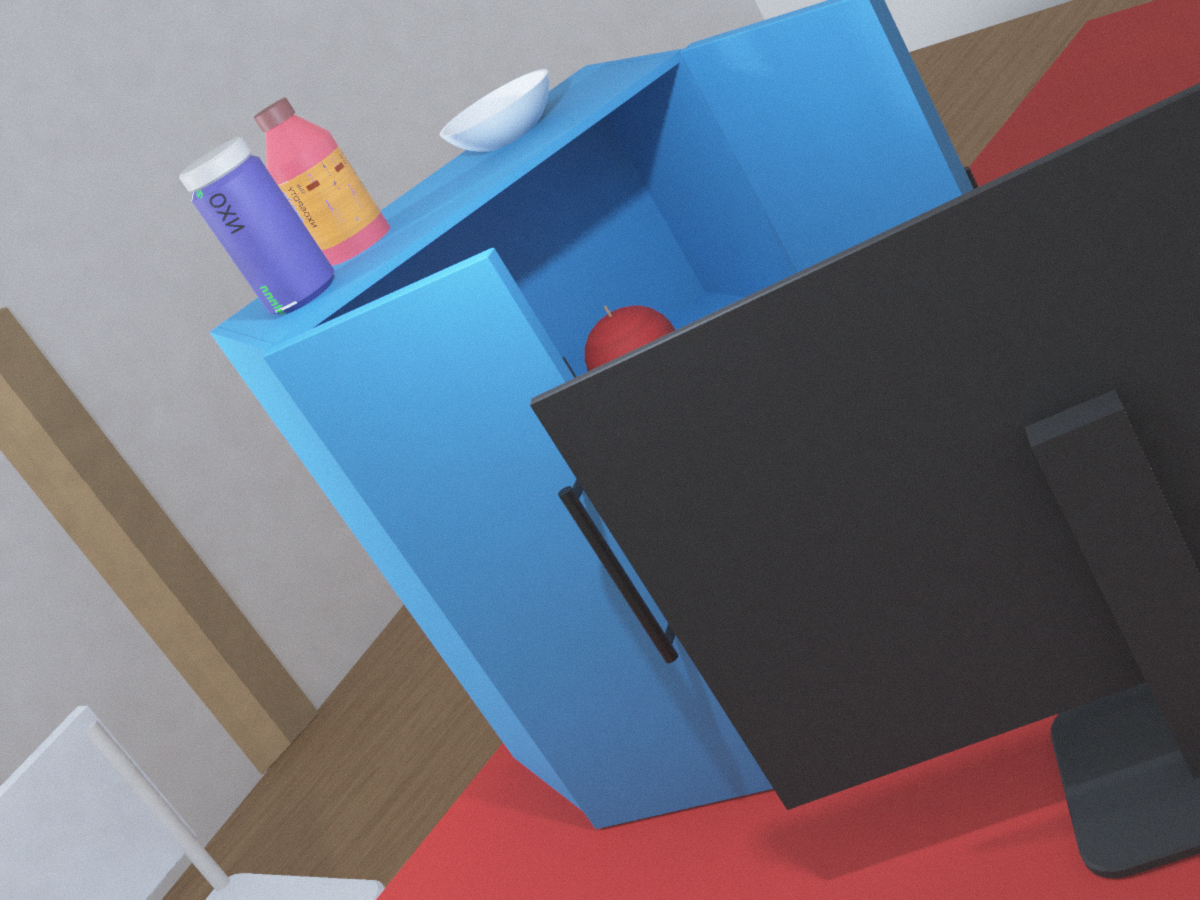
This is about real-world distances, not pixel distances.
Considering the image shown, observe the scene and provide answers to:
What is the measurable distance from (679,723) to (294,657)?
2.94 metres

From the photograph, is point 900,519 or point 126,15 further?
point 126,15

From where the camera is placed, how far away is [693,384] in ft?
3.07

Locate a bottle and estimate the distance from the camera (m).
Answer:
(320, 183), 1.219 m

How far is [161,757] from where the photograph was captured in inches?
145.15

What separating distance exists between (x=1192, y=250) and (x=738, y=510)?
0.30 metres

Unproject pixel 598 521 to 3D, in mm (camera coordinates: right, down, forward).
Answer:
(-1, 51, 1128)

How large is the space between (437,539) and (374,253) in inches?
9.01

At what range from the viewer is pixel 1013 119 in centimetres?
218.6

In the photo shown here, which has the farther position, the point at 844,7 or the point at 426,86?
the point at 426,86

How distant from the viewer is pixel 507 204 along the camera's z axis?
1391 millimetres

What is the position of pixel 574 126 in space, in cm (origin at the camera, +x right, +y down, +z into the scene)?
(-2.0, -25.2, 122.2)

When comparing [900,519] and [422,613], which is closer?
[900,519]

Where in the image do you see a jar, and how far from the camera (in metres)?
[258,227], 1.158 metres

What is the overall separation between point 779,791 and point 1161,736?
258 mm

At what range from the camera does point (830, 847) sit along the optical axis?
114.4 centimetres

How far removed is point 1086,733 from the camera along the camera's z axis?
109.0 centimetres

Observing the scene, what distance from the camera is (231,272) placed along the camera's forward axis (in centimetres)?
404.1

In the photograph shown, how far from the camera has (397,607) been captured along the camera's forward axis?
4287mm
